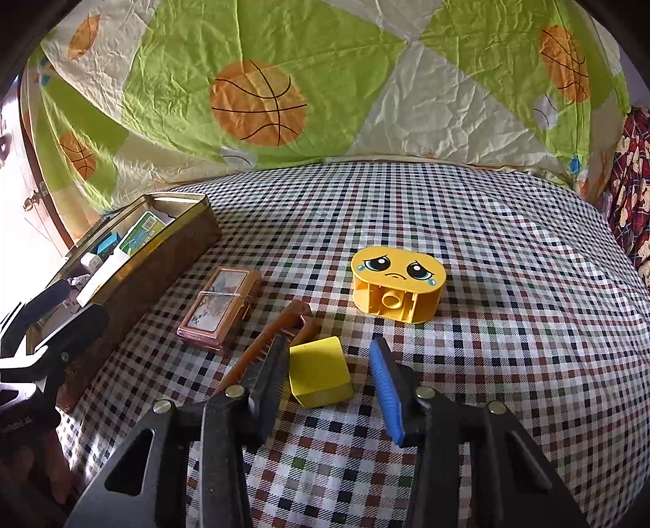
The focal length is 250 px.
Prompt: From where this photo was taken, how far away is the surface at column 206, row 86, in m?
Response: It's 0.269 m away.

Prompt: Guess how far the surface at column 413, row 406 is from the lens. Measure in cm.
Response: Looks like 6.8 cm.

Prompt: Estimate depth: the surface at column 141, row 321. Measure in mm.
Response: I'd say 183 mm.

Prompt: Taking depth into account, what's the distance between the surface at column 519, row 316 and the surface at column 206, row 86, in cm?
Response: They're about 48.7 cm apart.

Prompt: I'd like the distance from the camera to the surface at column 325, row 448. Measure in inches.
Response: About 4.2 in from the camera.

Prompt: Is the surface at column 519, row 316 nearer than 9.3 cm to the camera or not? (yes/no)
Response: no

